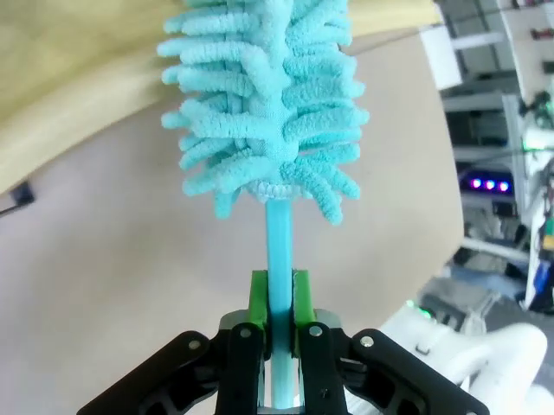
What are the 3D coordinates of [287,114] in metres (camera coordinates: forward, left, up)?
(0.101, -0.003, 0.033)

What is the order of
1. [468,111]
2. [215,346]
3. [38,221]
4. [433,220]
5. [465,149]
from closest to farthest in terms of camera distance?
[215,346], [38,221], [433,220], [465,149], [468,111]

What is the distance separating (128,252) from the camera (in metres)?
0.291

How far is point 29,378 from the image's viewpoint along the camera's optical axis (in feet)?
0.793

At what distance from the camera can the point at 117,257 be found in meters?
0.286

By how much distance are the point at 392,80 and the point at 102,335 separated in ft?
1.673

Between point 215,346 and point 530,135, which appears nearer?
point 215,346

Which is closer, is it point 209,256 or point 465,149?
point 209,256

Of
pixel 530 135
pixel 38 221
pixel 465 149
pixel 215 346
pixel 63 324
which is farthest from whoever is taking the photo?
pixel 465 149

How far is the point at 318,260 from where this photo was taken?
406 millimetres

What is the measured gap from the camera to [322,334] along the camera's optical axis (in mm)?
102

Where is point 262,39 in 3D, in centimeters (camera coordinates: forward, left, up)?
(9.0, 0.5, 5.6)

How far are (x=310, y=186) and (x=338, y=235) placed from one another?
12.49 inches

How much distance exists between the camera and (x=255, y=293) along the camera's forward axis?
12.5cm

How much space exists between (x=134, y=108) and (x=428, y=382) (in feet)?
0.536

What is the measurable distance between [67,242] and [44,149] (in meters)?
0.182

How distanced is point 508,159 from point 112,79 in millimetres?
1556

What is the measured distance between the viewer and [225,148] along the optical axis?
107 millimetres

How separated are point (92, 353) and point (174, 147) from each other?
0.799ft

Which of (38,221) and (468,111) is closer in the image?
(38,221)

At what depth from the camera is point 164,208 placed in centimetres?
30.3

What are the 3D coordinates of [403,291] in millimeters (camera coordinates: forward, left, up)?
(511, -221, -139)

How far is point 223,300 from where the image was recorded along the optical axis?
1.145ft
